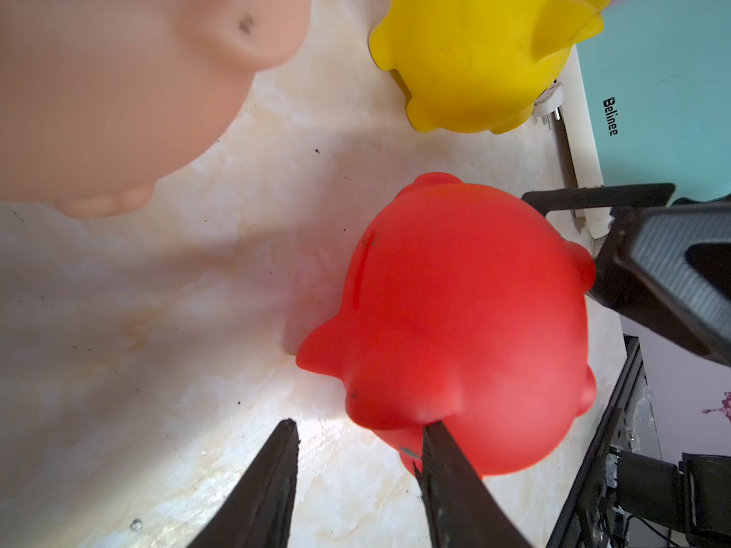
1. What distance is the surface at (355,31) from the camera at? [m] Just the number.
0.20
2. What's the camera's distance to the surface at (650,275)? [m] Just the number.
0.10
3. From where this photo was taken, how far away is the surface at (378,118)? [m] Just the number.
0.20
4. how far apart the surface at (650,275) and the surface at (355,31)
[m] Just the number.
0.20
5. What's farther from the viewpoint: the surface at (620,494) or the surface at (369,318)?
surface at (620,494)
